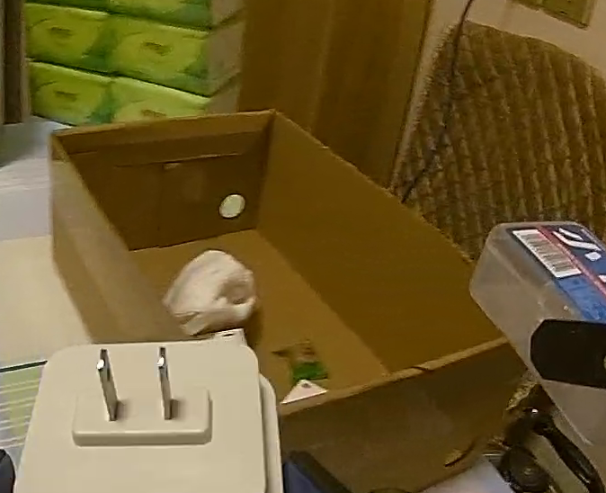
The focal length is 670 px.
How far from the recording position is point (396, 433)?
0.359 m

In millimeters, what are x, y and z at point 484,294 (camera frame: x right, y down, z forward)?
(66, 16, 236)

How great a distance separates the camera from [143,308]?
1.191ft

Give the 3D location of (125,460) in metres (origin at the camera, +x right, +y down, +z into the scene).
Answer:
(-0.036, 0.044, 0.130)

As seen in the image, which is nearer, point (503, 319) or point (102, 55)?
point (503, 319)

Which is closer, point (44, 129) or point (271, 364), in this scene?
point (271, 364)

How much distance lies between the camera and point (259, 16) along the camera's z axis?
2.987ft

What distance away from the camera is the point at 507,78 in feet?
2.999

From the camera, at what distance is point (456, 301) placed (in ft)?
1.499

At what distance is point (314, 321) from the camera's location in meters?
0.568

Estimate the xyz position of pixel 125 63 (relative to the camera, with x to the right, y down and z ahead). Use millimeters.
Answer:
(-201, -218, 751)

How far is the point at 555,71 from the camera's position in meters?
0.849

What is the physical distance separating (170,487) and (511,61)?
90.2 cm

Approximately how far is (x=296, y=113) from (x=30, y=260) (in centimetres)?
57.1

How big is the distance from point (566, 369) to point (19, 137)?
2.440ft

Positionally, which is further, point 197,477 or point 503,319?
point 503,319

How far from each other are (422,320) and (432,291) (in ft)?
0.085

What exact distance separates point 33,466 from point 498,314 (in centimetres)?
16.3

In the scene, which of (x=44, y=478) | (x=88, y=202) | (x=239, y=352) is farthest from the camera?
(x=88, y=202)

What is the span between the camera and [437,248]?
46.5 cm

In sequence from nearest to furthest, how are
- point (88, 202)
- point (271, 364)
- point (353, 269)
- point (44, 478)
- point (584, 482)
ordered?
point (44, 478)
point (88, 202)
point (271, 364)
point (353, 269)
point (584, 482)

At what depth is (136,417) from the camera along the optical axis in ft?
0.447
